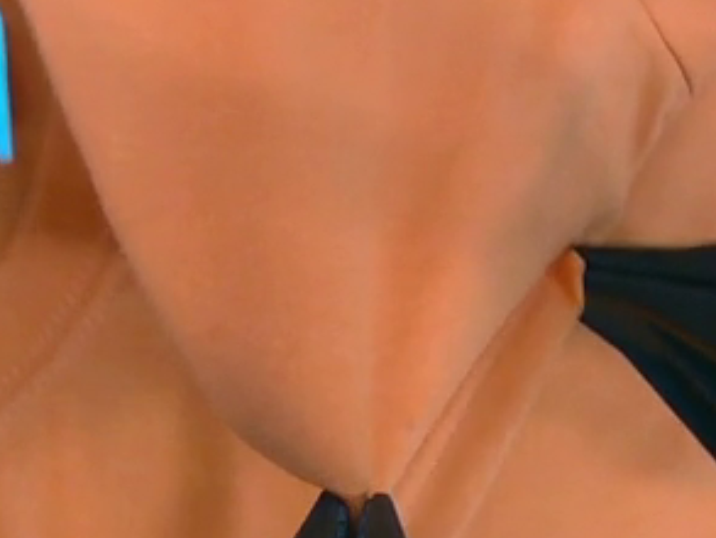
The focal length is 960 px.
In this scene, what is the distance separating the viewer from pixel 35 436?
0.720 ft

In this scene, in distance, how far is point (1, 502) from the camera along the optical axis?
219mm

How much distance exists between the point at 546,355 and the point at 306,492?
0.256 feet

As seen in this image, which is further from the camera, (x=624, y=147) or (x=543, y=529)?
(x=543, y=529)

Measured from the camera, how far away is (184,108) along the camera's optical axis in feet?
0.633

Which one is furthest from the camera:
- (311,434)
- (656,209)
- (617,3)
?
(656,209)

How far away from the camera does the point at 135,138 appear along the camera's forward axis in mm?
189

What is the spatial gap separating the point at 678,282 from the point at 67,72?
13.8 centimetres

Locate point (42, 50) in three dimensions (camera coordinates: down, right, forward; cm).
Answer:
(-4.0, -5.9, 18.7)

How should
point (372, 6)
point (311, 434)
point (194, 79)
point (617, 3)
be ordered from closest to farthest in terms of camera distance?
1. point (311, 434)
2. point (194, 79)
3. point (372, 6)
4. point (617, 3)

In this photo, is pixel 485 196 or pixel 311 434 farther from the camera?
pixel 485 196

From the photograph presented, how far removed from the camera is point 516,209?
0.226m

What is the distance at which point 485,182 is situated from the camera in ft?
0.728

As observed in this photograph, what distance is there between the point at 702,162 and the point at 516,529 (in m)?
0.124

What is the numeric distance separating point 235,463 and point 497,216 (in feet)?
0.293

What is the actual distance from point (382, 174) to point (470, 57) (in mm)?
37

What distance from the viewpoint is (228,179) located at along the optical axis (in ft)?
0.635

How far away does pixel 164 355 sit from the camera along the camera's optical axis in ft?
0.752

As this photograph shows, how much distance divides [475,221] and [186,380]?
0.258 ft

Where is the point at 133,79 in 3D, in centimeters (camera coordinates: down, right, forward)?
(-3.5, -4.3, 19.0)

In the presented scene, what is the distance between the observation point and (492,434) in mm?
268

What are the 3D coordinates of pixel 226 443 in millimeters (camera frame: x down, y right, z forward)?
(44, -33, 237)

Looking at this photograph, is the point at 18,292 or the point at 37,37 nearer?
the point at 37,37
